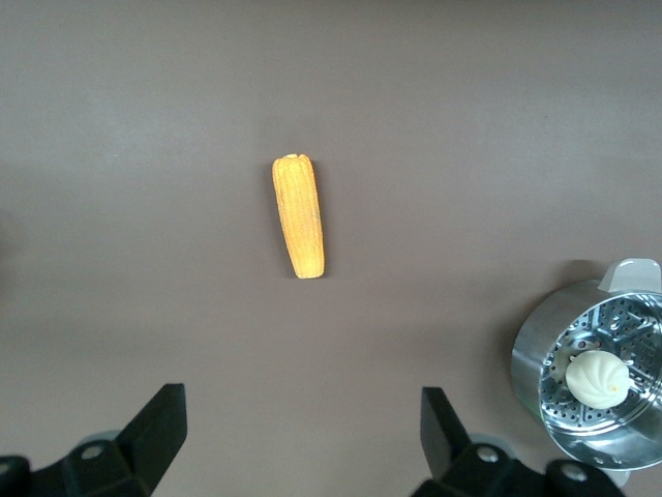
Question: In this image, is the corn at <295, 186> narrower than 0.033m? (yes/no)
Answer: no

